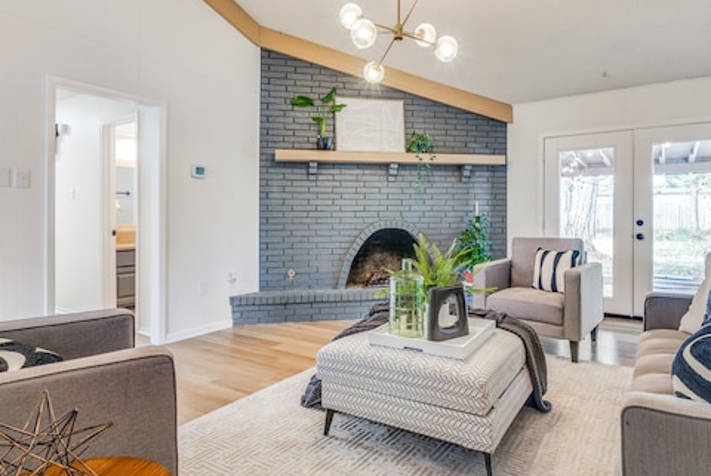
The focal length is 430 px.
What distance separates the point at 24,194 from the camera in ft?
9.08

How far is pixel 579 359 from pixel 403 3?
3.05 meters

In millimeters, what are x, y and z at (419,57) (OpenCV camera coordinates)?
(650, -1811, 4205)

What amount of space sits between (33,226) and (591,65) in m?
4.53

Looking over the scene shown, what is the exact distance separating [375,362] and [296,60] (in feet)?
11.8

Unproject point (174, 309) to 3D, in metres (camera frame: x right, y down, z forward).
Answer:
(-1.50, 0.58, 3.74)

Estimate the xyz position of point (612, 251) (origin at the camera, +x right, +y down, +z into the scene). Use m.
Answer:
(2.61, 0.13, 4.23)

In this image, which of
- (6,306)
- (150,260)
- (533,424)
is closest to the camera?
(533,424)

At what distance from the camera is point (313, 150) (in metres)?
4.43

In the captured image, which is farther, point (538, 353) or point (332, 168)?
point (332, 168)

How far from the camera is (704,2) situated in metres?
2.74

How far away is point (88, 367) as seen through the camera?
1.31 metres

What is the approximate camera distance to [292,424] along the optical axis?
2234mm

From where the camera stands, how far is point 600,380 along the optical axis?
8.65ft

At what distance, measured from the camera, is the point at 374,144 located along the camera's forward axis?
181 inches

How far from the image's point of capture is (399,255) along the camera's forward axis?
5.11m

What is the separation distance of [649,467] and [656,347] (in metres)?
1.22

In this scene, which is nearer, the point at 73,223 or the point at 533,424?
the point at 533,424

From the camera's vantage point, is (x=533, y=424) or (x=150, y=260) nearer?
(x=533, y=424)

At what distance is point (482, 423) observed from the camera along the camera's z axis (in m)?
1.64

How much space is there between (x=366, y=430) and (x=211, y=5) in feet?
11.9

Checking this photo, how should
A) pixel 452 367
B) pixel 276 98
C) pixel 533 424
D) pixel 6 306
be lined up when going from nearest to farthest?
1. pixel 452 367
2. pixel 533 424
3. pixel 6 306
4. pixel 276 98

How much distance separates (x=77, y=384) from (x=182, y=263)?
2.63m
